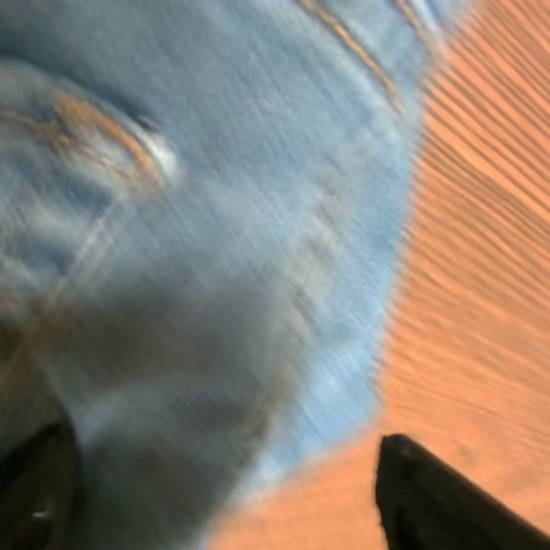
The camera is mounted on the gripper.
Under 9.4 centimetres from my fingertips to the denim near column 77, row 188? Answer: yes
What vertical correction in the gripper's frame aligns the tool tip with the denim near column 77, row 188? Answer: up by 4.1 centimetres
